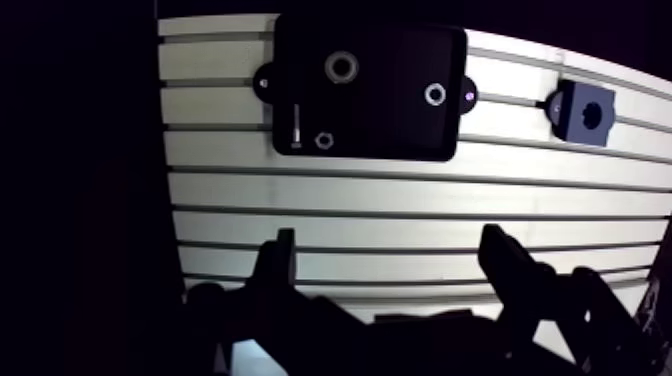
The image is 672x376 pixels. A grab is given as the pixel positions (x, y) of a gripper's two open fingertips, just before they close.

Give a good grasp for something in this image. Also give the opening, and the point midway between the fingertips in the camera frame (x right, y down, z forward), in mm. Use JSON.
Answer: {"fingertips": [[577, 145], [588, 77]], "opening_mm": 90, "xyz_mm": [333, -101, 397]}

